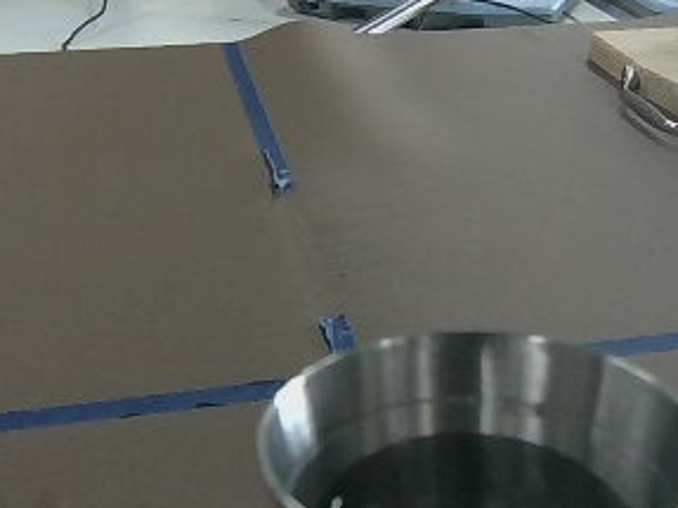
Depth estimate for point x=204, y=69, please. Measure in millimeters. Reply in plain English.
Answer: The depth of point x=204, y=69 is 656mm.
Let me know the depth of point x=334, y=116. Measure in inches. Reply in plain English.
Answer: The camera is separated from point x=334, y=116 by 22.8in.
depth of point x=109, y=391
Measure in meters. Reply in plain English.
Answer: The camera is separated from point x=109, y=391 by 0.352m.
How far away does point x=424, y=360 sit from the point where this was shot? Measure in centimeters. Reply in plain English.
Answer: Relative to the camera, point x=424, y=360 sits at a depth of 19.7cm.
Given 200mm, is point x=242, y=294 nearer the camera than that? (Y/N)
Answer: N
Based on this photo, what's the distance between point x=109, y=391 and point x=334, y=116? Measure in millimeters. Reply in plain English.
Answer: Straight-line distance, point x=109, y=391 to point x=334, y=116: 265mm.
